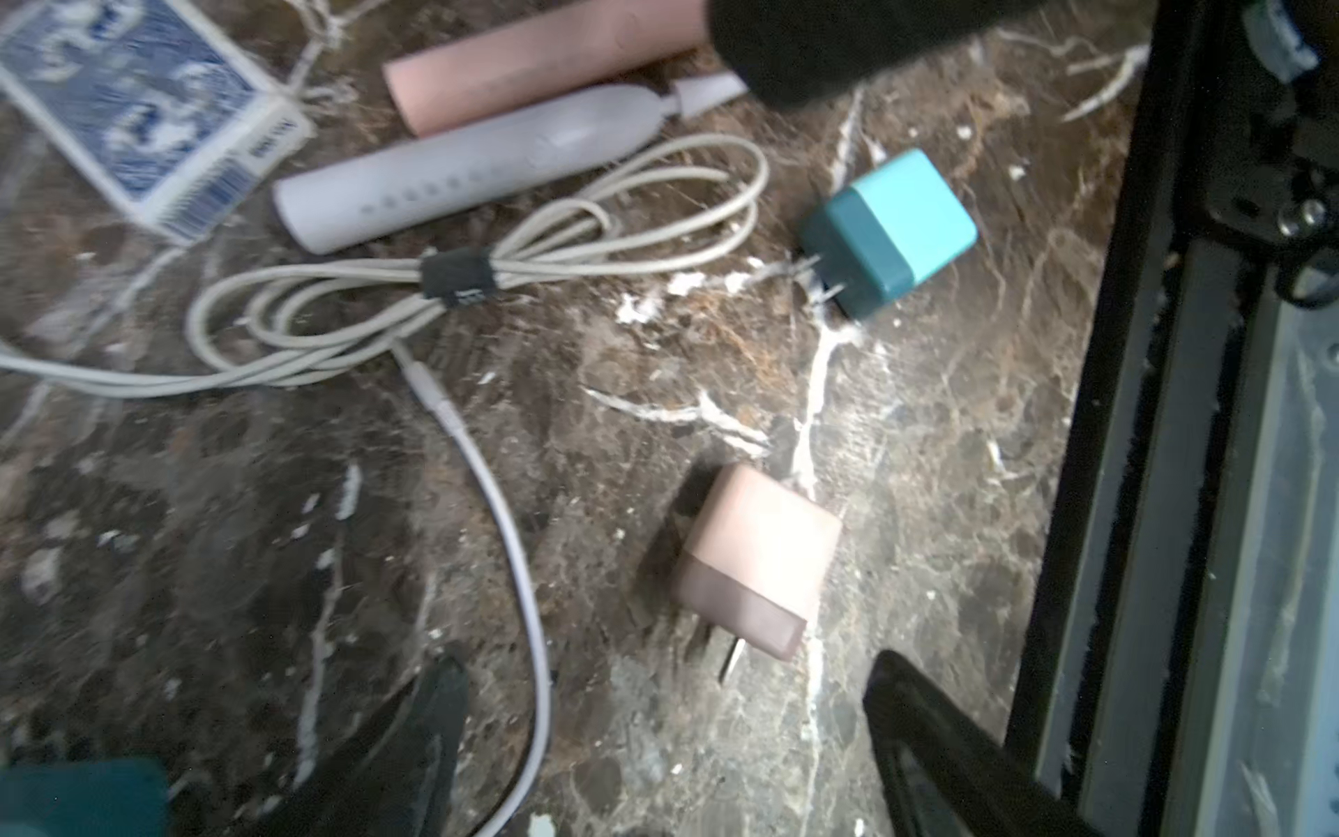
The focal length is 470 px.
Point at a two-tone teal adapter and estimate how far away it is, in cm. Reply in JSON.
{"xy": [891, 229], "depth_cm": 16.1}
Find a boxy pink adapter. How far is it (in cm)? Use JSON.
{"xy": [754, 558], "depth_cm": 14.4}
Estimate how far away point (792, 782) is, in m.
0.160
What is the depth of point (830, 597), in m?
0.169
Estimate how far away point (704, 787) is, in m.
0.158
